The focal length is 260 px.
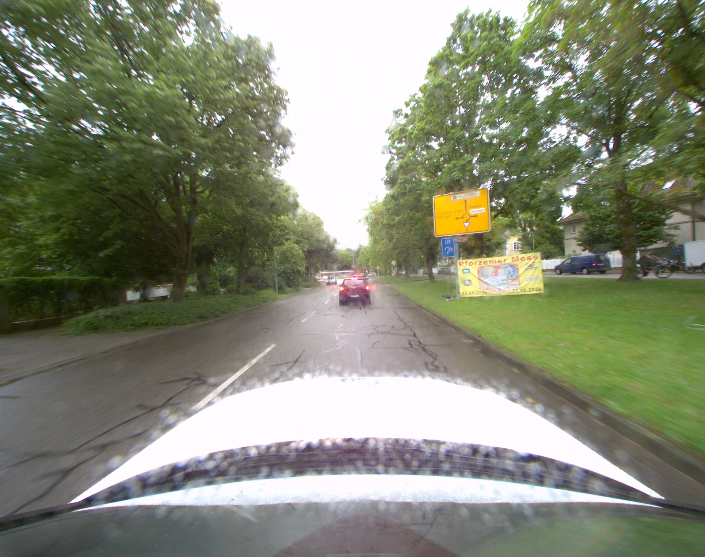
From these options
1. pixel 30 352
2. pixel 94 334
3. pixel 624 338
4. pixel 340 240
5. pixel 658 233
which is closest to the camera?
pixel 624 338

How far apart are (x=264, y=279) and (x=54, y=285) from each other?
13.5 meters

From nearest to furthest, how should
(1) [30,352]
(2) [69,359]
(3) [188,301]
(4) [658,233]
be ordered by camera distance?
(2) [69,359]
(1) [30,352]
(3) [188,301]
(4) [658,233]

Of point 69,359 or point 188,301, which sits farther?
point 188,301

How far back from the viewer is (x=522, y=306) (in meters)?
8.21

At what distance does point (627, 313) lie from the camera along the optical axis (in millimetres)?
6197

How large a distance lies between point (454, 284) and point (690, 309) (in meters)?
15.8

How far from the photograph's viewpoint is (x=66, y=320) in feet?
33.9

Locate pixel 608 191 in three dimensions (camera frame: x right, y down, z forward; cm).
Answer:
(750, -253, 788)

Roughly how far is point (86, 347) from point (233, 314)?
21.4ft

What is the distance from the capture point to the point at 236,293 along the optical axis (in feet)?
59.6

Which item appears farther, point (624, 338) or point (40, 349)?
point (40, 349)

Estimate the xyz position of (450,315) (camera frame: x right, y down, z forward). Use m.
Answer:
(2.96, 1.21, 8.41)

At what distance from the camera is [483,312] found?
8.24m

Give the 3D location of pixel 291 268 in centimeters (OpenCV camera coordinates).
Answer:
(-726, -95, 2896)

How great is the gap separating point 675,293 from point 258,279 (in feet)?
77.7

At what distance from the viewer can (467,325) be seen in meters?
6.85

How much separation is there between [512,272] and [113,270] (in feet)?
62.7

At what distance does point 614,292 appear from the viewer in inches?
380

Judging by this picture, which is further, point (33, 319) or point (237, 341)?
point (33, 319)

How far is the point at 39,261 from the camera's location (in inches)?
503

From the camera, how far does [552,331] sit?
17.9ft

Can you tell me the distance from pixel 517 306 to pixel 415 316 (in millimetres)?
3280
